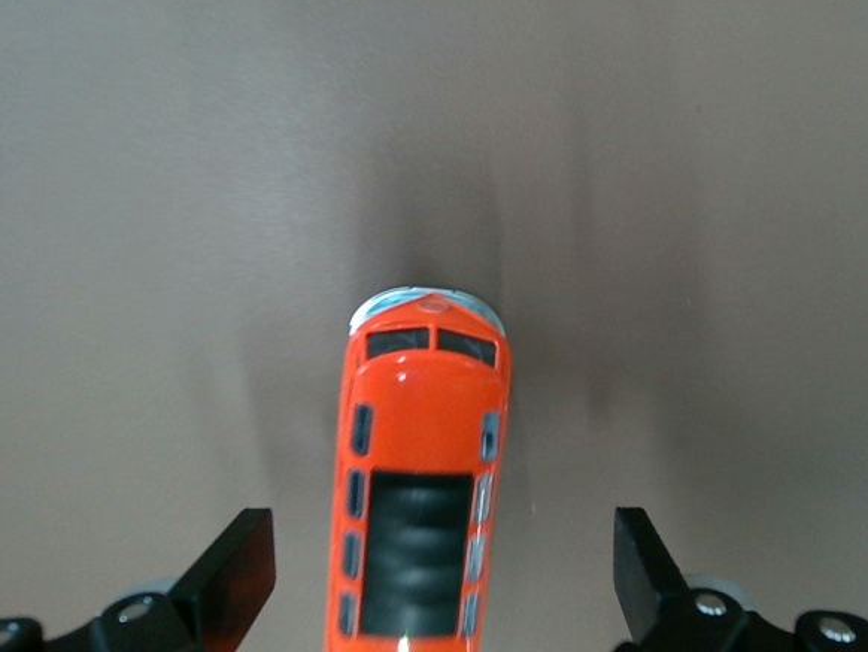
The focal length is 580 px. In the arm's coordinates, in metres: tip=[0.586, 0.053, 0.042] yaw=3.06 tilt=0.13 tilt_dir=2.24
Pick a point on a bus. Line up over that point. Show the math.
Bus: at (419, 497)
Going straight down, the gripper lands at: (445, 519)
Error right in the image ≈ -0.006 m
Error up in the image ≈ 0.011 m
Image right, in the arm's axes = (cos(yaw), sin(yaw)) = (cos(3.06), sin(3.06)) = (-0.997, 0.082)
Image up, in the arm's axes = (-sin(yaw), cos(yaw)) = (-0.082, -0.997)
Move = error right × image right + error up × image up = -0.006 × (-0.997, 0.082) + 0.011 × (-0.082, -0.997) = (0.005, -0.011) m
Target = tip + move = (0.586, 0.053) + (0.005, -0.011) = (0.591, 0.042) m
Length of the move = √(0.005² + (-0.011)²) = 0.012 m
Already lined up (within 0.02 m)? 0.012 < 0.02, so yes
